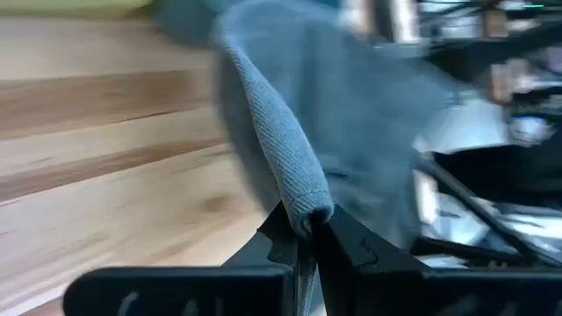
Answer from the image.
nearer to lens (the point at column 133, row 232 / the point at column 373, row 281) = the point at column 373, row 281
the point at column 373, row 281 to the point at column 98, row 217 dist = 0.272 meters
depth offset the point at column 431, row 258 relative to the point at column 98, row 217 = 0.339 meters
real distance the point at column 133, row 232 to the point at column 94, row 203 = 0.045 meters
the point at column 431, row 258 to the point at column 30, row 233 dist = 0.646 meters
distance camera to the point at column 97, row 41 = 0.249 meters
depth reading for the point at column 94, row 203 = 0.249 meters
